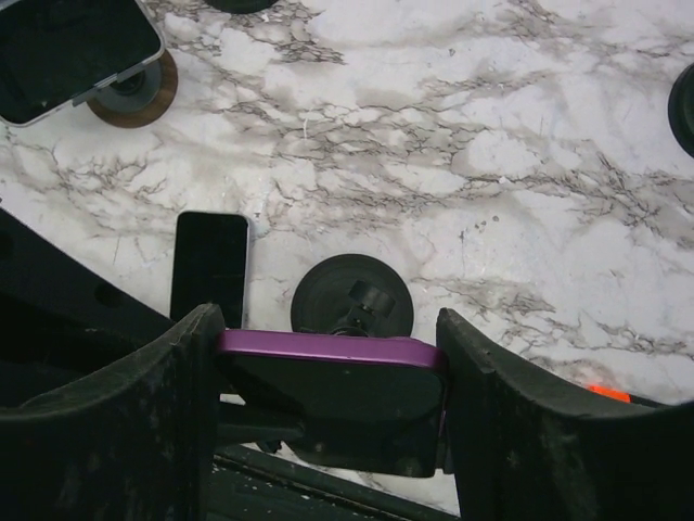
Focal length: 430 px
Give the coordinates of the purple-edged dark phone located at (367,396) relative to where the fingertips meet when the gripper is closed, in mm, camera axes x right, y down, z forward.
(11, 22, -18)
